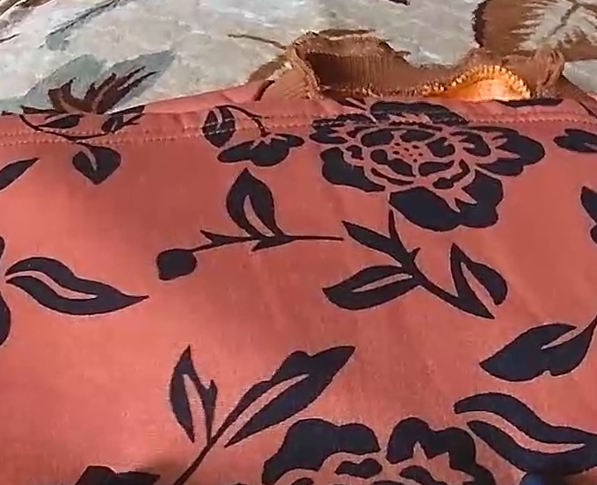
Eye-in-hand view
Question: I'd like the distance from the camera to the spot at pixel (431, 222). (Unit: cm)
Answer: 15.4 cm.

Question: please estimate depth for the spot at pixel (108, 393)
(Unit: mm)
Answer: 122 mm.

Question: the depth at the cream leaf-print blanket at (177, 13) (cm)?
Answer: 34.1 cm.

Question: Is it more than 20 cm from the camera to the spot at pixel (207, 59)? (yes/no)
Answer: Yes.

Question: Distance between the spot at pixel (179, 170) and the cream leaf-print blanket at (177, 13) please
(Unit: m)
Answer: 0.216 m.

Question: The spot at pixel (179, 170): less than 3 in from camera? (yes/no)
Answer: No.

